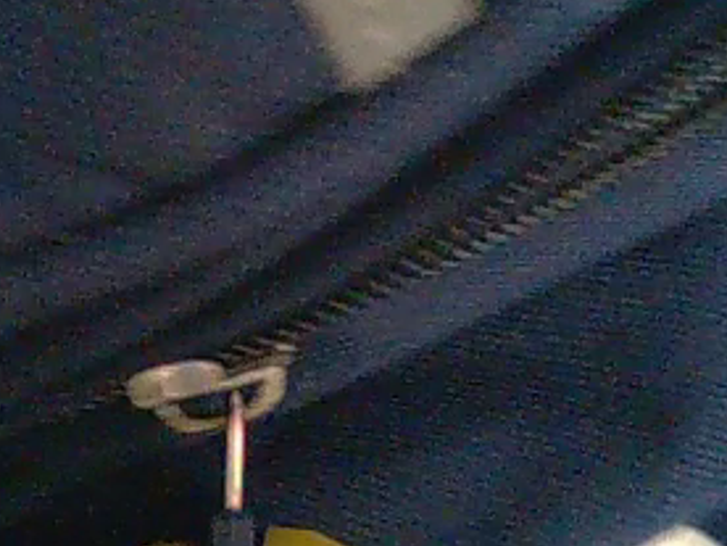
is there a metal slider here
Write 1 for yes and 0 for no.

1

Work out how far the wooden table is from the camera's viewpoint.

Wooden table not found

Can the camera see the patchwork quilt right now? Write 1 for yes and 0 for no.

0

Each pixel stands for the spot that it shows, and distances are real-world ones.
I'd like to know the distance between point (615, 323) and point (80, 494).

2.2in

